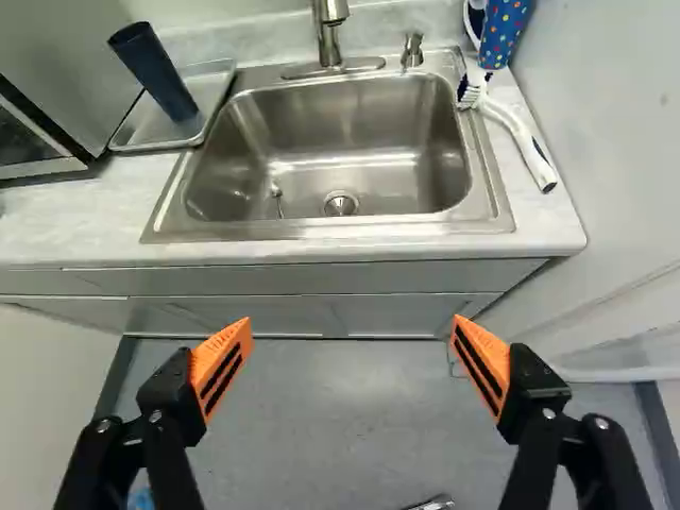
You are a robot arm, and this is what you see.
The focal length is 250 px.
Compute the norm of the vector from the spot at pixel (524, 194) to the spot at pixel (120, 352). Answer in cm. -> 167.5 centimeters
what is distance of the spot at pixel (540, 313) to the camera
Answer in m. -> 0.470 meters
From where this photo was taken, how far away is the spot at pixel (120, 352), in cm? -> 119.5 centimeters
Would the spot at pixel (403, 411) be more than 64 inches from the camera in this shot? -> Nope
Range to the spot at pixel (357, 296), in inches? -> 23.3 inches
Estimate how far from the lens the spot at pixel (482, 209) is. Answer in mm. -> 402 millimeters
